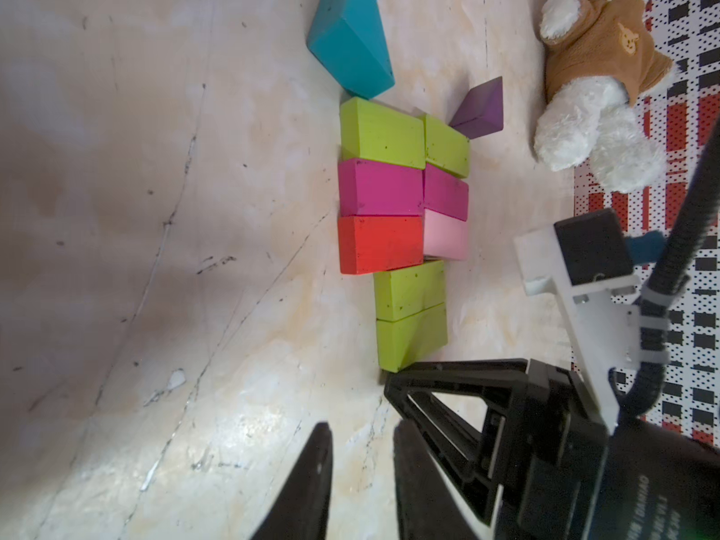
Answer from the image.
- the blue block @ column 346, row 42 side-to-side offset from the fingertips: Left: 7mm
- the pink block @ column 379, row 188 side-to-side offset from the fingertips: Right: 10mm
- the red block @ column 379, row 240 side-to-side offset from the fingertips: Right: 10mm
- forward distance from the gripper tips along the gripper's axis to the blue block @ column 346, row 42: 111mm
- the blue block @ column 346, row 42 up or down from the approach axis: Up
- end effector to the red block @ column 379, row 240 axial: 98mm
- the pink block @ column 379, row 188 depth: 172mm
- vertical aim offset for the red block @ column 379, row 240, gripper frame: Up: 23mm
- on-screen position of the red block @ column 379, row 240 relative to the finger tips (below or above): Above
